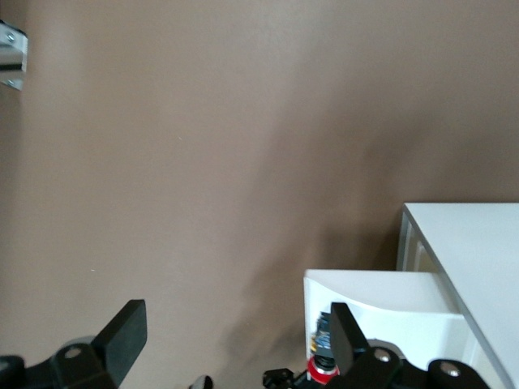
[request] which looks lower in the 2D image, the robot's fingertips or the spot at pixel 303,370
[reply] the spot at pixel 303,370
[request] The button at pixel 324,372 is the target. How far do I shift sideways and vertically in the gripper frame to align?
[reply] right: 3.3 in, down: 6.5 in
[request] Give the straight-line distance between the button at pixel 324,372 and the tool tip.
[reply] approximately 10.0 in
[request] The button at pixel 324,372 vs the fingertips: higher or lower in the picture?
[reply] lower
